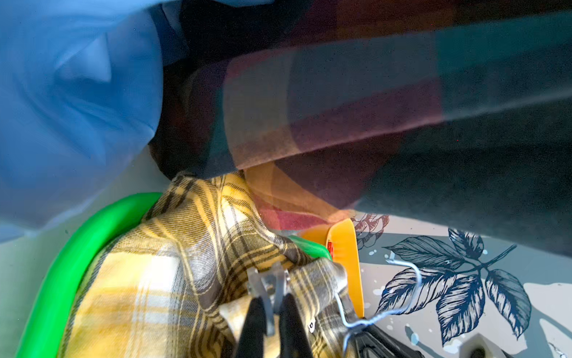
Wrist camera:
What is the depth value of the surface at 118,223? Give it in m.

0.149 m

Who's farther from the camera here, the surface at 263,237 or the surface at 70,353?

The surface at 263,237

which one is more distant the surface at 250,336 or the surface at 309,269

The surface at 309,269

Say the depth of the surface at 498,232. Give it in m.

0.082 m

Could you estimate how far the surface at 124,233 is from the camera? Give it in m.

0.150 m

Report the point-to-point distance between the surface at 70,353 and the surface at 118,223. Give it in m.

0.072 m

